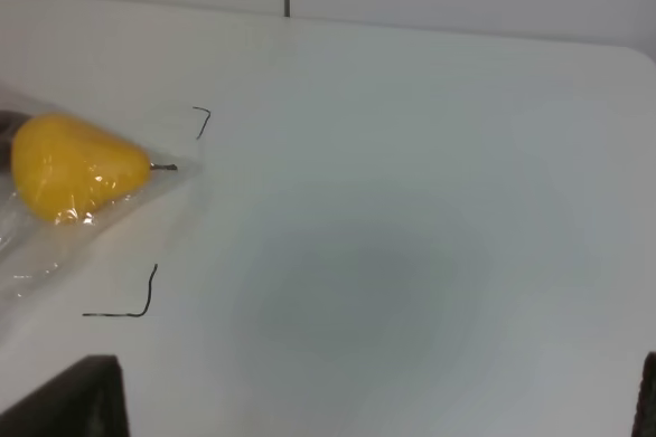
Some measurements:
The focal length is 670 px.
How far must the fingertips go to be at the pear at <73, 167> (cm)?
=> 43.5
